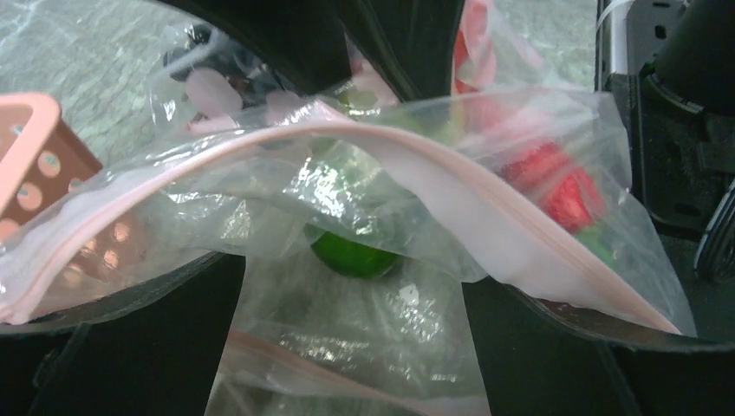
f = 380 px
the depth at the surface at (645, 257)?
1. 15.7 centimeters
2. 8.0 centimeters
1.
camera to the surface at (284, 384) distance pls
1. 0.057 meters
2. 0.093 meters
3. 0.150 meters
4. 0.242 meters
3.
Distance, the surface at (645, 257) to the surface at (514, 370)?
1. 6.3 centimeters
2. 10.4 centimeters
2.
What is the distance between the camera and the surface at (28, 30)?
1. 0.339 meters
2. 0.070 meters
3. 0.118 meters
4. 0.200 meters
1.
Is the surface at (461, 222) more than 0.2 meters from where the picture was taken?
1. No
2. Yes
1.
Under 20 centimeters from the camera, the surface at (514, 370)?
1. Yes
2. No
1.
